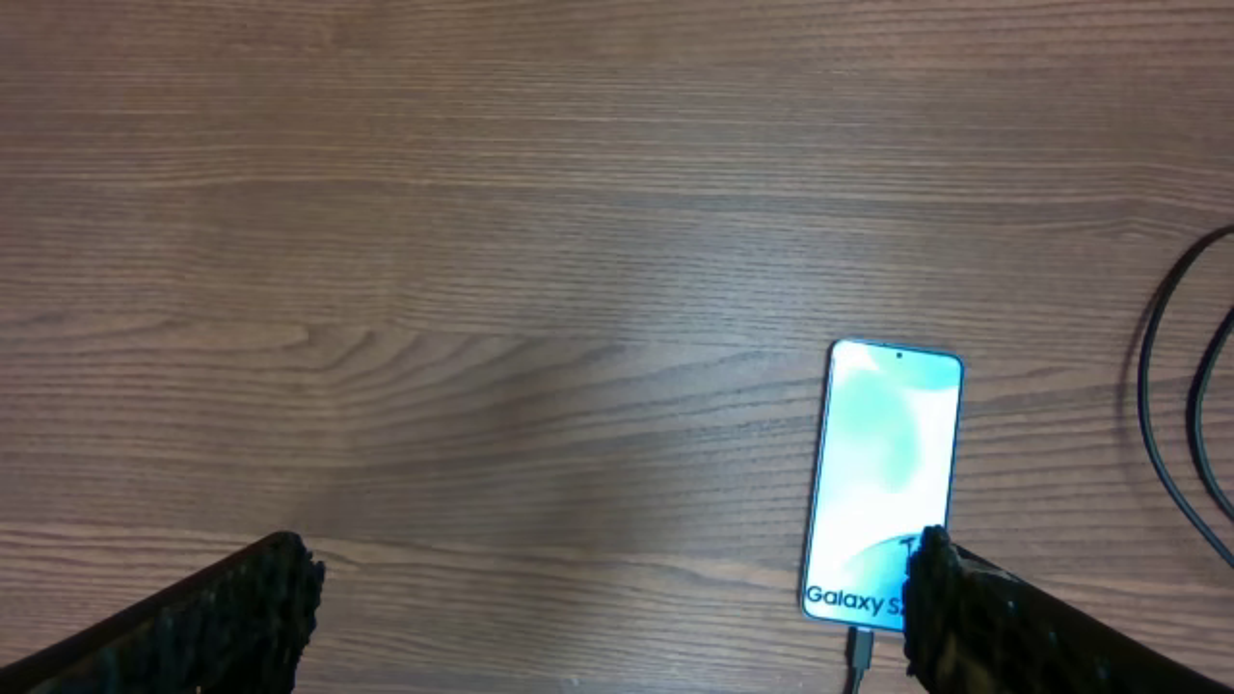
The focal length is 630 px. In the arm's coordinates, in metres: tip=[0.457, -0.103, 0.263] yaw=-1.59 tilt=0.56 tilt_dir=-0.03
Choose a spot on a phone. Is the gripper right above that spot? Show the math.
Phone: at (893, 384)
Going straight down, the gripper lands at: (611, 452)
Offset right in the image ≈ 0.159 m
Offset up in the image ≈ 0.041 m
Image right, in the arm's axes = (cos(yaw), sin(yaw)) = (cos(-1.59), sin(-1.59)) = (-0.019, -1.000)
Image up, in the arm's axes = (-sin(yaw), cos(yaw)) = (1.000, -0.019)
Move = offset right * image right + offset up * image up = 0.159 * (-0.019, -1.000) + 0.041 * (1.000, -0.019) = (0.038, -0.160) m
Target = tip + move = (0.457, -0.103) + (0.038, -0.160) = (0.495, -0.263) m
Distance to move = sqrt(0.038^2 + (-0.160)^2) = 0.164 m
Lined up (within 0.02 m)? 0.164 >= 0.02, so no
